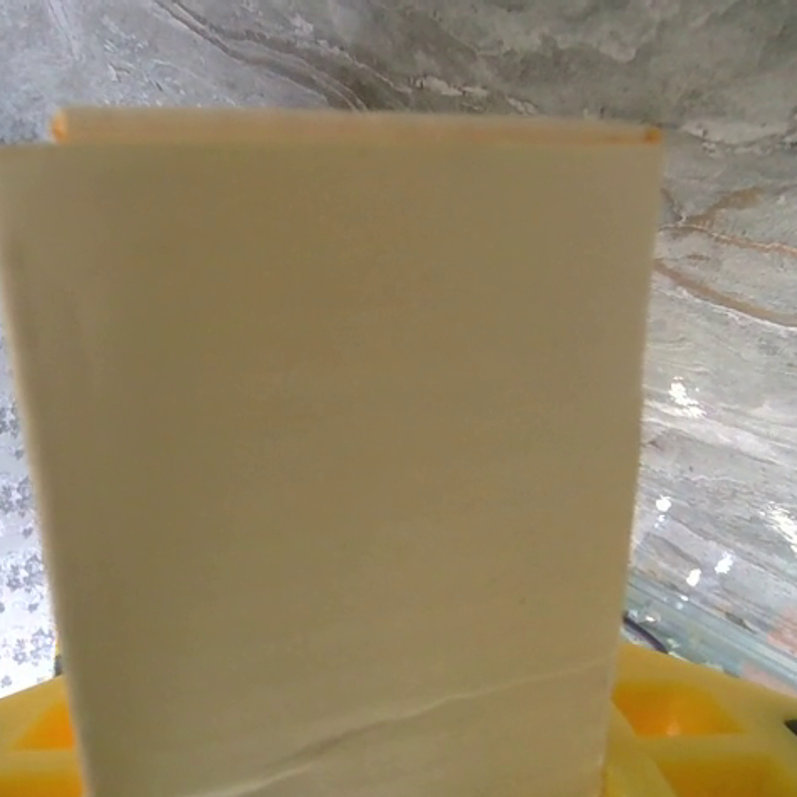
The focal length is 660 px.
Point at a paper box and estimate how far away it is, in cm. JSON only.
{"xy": [333, 455], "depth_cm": 4.9}
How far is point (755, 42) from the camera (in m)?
0.07
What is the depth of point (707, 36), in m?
0.07
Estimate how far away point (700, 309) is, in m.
0.12
